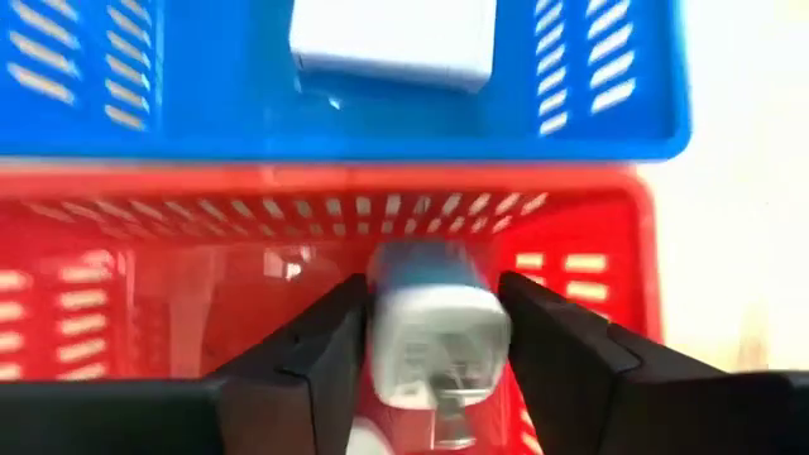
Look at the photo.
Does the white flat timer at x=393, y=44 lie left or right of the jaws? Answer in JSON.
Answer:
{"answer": "left"}
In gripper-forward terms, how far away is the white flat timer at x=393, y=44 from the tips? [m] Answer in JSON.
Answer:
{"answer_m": 0.042}
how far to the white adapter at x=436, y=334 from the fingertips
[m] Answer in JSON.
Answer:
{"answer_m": 0.026}
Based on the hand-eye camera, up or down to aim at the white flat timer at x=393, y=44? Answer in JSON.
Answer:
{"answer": "up"}
